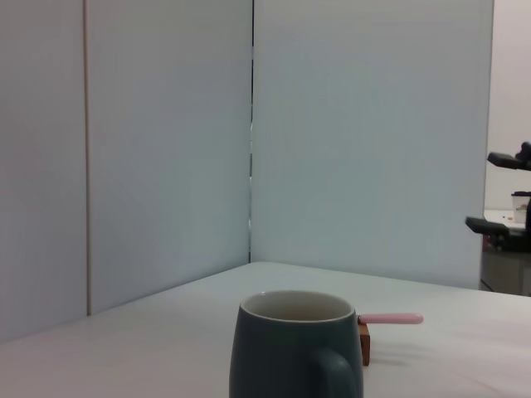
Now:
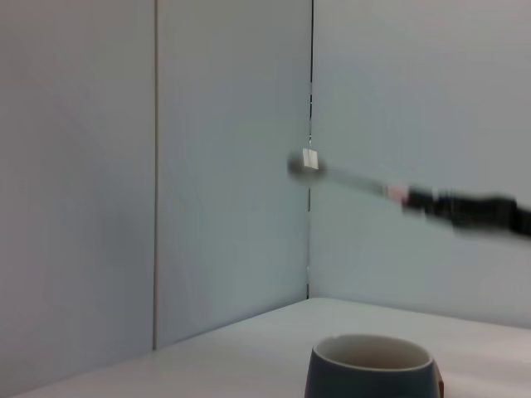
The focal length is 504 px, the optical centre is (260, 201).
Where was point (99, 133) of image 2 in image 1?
[20, 89]
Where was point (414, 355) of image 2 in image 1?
[336, 307]
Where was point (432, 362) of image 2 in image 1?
[353, 314]
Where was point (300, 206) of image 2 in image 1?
[241, 172]
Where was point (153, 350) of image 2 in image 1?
[87, 315]
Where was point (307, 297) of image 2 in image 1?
[247, 262]
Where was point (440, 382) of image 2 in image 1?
[366, 335]
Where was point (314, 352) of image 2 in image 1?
[241, 308]
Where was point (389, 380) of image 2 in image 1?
[310, 330]
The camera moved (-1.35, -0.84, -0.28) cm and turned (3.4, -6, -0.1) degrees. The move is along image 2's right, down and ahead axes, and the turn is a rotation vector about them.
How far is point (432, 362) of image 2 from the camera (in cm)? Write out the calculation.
Same point in image 1: (353, 314)
Lens distortion: small
With the camera's turn undone = (353, 314) rotated by (-3.4, 6, 0.1) degrees = (411, 349)
Shift in x = 411 - 432 = -21 px
Pixels from centre = 411 - 260 = 151 px
Depth = (focal length * move right - pixels from centre * move ahead) / shift = (504 * (-1.35) - 151 * (-0.28)) / (-21) = (-680.4 - (-42.28)) / (-21) = -638.12 / (-21) = 30.4 cm
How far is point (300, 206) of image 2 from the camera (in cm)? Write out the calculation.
Same point in image 1: (241, 172)
Lens distortion: small
With the camera's turn undone = (241, 172) rotated by (-3.4, 6, 0.1) degrees = (294, 202)
Shift in x = 294 - 300 = -6 px, too small to triangulate
Estimated depth ~ 93.0 cm
